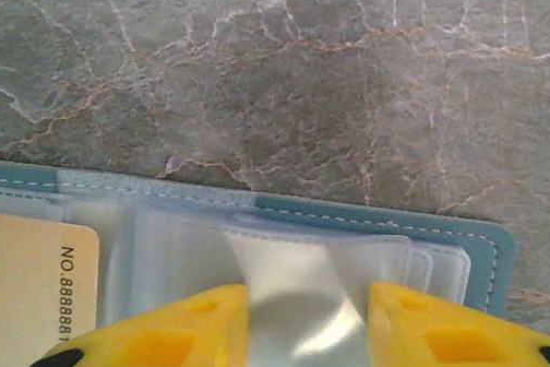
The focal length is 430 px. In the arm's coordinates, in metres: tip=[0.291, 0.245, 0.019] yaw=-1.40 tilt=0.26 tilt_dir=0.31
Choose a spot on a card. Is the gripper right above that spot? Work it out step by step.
Card: at (25, 271)
Going straight down, the gripper lands at: (309, 299)
Offset right in the picture ≈ -0.063 m
Offset up in the picture ≈ 0.007 m
Picture right, in the arm's axes = (cos(yaw), sin(yaw)) = (cos(-1.40), sin(-1.40)) = (0.170, -0.985)
Picture up, in the arm's axes = (-sin(yaw), cos(yaw)) = (0.985, 0.170)
Move = offset right × picture right + offset up × picture up = -0.063 × (0.170, -0.985) + 0.007 × (0.985, 0.170) = (-0.004, 0.063) m
Target = tip + move = (0.291, 0.245) + (-0.004, 0.063) = (0.287, 0.308) m
Length of the move = √((-0.004)² + 0.063²) = 0.063 m
Lined up (within 0.02 m)? 0.063 ≥ 0.02, so no
